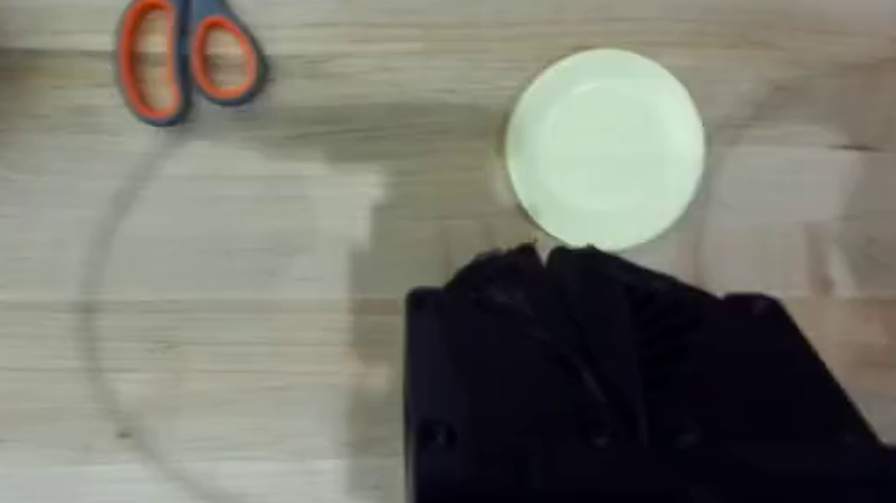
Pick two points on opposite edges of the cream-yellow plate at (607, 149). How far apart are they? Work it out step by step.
Physical size ≈ 11.8 cm
Edges: (504, 150), (706, 150)
Apparent size = 706 − 504 = 202 px
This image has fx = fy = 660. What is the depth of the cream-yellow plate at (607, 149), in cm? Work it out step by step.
Depth = focal length × physical size / apparent size = 660 × 11.8 / 202 = 38.6 cm
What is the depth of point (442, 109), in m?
0.378
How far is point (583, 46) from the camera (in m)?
0.383
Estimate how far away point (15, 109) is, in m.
0.363
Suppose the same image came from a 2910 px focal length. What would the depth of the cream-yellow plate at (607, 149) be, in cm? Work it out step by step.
Depth = focal length × physical size / apparent size = 2910 × 11.8 / 202 = 170.0 cm
